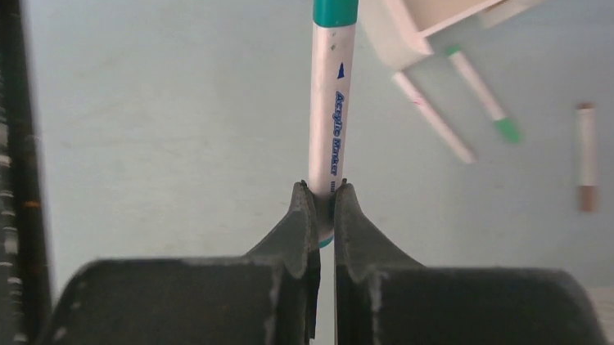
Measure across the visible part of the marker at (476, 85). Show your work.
Actual span ≈ 12.7 cm
Edge pixels: (448, 48), (517, 141)
Span in pixels = sqrt((517 - 448)^2 + (141 - 48)^2) = 116 px
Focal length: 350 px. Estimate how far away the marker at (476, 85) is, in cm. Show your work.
Depth = focal length * actual span / span in pixels = 350 * 12.7 / 116 = 38.3 cm
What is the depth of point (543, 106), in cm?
38.8
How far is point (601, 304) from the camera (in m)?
0.40
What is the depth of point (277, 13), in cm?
34.5
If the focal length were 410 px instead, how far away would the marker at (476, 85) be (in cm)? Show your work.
Depth = focal length * actual span / span in pixels = 410 * 12.7 / 116 = 44.9 cm
